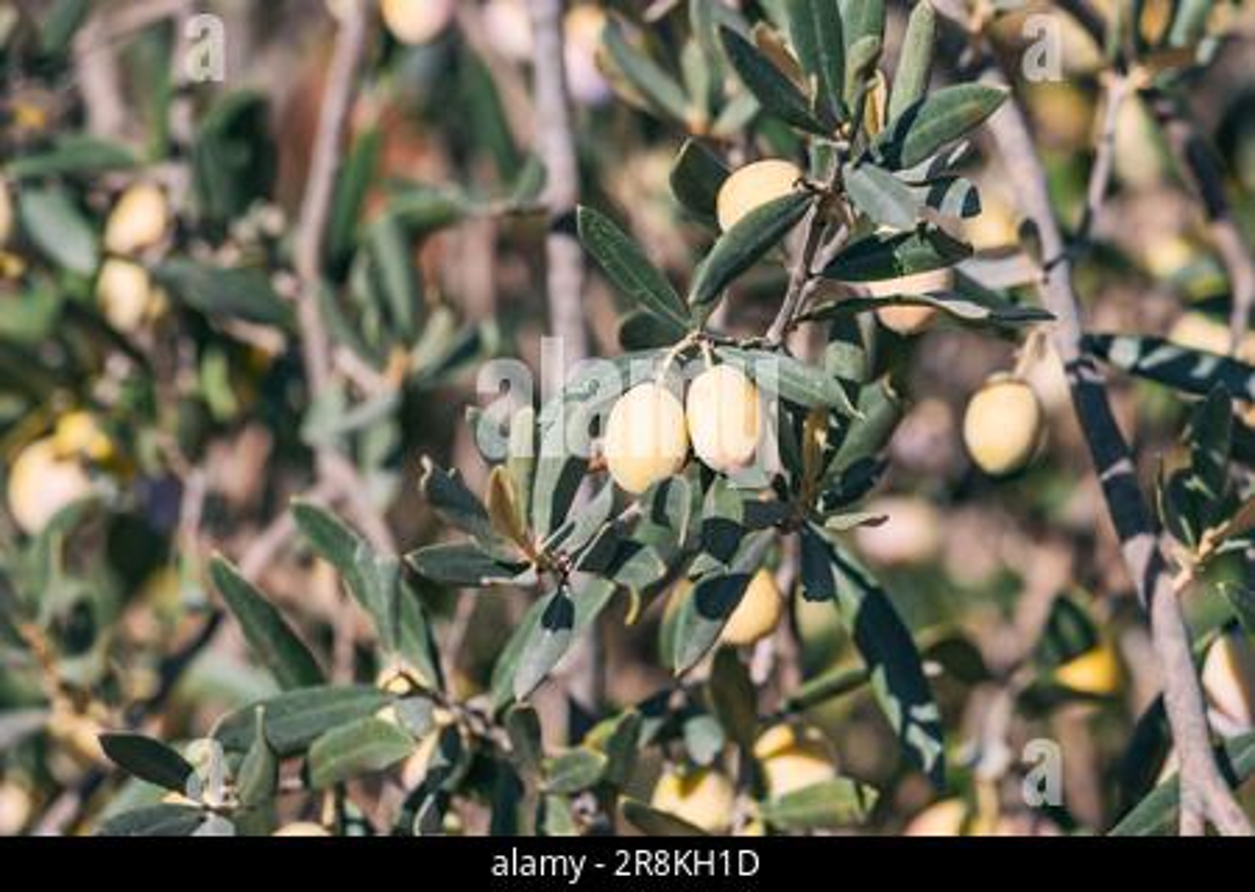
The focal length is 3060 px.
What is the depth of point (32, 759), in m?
0.85
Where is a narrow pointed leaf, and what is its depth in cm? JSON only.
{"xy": [299, 717], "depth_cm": 68.7}
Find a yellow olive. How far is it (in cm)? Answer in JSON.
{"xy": [645, 439], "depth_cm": 57.8}
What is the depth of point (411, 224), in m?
0.86
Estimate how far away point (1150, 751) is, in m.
0.70
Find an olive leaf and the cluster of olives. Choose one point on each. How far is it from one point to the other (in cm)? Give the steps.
Olive leaf: pixel (935, 124), depth ≈ 57.5 cm
Cluster of olives: pixel (681, 427), depth ≈ 58.3 cm
Offset across the image ≈ 7.4 cm
Depth offset = 58.3 - 57.5 = 0.8 cm
Straight-line distance = sqrt(offset across the image^2 + depth offset^2) = sqrt(7.4^2 + 0.8^2) = 7.4 cm
